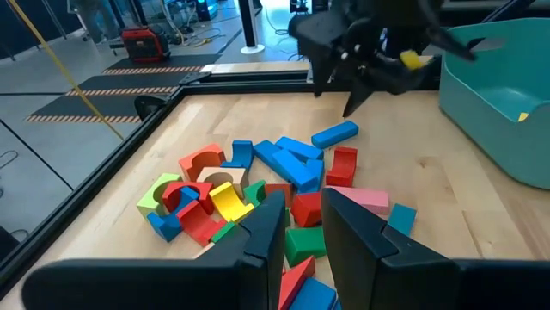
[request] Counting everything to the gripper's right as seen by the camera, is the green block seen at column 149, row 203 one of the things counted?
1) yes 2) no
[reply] 2
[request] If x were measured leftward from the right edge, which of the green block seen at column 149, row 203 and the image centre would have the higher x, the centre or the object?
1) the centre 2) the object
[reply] 2
